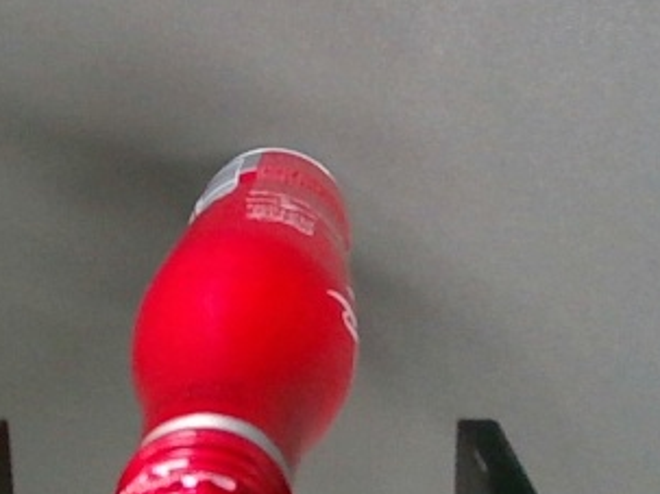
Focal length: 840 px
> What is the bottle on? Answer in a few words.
A plain grey surface
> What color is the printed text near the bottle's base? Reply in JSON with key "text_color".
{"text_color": "white"}
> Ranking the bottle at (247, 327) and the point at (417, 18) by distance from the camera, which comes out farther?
The point at (417, 18).
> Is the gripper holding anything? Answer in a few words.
No, nothing appears to be gripped
